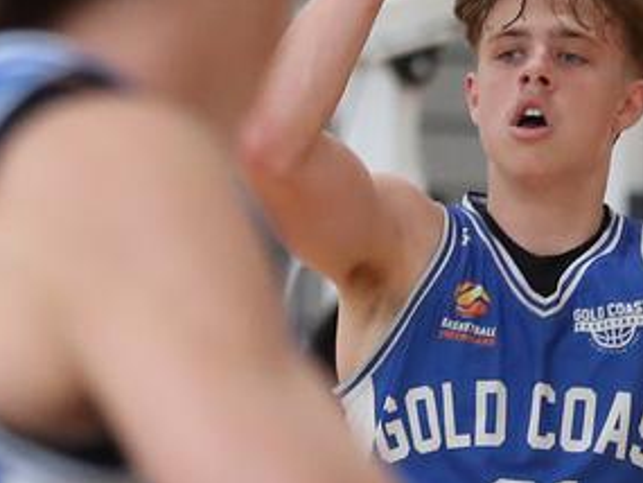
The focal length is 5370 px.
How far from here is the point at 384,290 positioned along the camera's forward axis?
327 inches

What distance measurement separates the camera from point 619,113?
28.0 feet

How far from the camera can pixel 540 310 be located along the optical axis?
8.24 m

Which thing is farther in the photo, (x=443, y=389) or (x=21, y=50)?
(x=443, y=389)

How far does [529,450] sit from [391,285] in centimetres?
41

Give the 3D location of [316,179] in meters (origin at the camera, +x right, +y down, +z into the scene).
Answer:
(-0.01, -0.09, 8.00)

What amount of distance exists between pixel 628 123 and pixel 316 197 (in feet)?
2.60

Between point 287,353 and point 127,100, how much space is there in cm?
23

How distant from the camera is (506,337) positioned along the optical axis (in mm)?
8189

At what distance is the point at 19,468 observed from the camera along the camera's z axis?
3.20 metres

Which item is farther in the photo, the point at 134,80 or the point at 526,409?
the point at 526,409

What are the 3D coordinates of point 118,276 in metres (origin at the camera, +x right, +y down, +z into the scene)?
(-0.11, 0.02, 3.03)

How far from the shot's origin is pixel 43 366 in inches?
123

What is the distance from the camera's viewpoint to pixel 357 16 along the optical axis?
796 cm

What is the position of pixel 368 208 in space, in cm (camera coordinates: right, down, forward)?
(7, -5, 812)

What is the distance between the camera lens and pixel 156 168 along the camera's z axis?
122 inches

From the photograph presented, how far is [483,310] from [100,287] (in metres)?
5.21

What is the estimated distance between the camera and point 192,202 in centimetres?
309

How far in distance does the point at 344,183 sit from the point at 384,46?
351 inches

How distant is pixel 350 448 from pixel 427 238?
5243mm

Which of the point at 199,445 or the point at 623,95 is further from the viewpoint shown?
the point at 623,95
